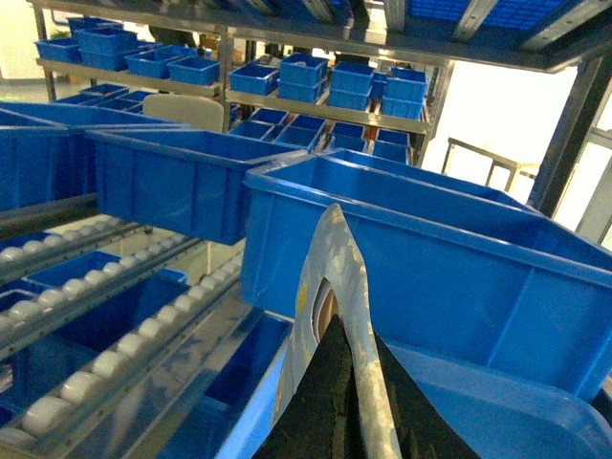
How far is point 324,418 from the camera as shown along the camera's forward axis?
6.4 centimetres

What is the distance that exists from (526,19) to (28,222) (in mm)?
1011

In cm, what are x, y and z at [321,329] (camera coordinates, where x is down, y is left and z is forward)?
(2.9, -0.3, 12.0)

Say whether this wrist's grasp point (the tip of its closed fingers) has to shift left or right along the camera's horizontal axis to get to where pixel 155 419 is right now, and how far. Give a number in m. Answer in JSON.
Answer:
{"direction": "left", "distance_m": 0.170}

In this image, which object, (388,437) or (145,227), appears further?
(145,227)

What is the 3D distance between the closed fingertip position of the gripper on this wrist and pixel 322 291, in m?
0.025

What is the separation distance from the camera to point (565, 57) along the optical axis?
0.756m

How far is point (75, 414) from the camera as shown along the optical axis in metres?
0.343

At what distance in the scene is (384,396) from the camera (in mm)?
68

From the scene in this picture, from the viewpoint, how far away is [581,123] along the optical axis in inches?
29.77

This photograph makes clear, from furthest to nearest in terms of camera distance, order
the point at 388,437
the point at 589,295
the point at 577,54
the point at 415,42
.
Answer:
the point at 415,42 > the point at 577,54 > the point at 589,295 > the point at 388,437

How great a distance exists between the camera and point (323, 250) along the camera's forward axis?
5.27 inches

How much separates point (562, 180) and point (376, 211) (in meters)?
0.625

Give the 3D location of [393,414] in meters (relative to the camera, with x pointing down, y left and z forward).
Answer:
(0.030, -0.014, 0.065)

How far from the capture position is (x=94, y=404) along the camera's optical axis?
0.360 m

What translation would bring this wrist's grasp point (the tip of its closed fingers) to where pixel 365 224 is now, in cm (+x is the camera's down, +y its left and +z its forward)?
(-3.8, -4.7, 30.8)

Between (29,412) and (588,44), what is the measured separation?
951mm

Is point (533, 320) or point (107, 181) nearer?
point (533, 320)

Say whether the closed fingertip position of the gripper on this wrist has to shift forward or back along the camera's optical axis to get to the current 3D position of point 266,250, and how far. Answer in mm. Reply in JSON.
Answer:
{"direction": "forward", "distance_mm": 346}

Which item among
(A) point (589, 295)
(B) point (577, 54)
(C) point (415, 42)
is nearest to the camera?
(A) point (589, 295)

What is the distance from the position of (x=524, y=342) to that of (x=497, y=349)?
0.029 metres

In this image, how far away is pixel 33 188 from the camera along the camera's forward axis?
0.731m

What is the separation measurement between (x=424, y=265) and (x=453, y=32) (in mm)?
633

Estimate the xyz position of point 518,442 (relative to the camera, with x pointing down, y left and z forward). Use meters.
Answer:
(0.205, -0.206, 0.384)

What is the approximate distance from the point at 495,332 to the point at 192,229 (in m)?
0.552

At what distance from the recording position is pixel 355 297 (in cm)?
8.9

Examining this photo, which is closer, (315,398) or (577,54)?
(315,398)
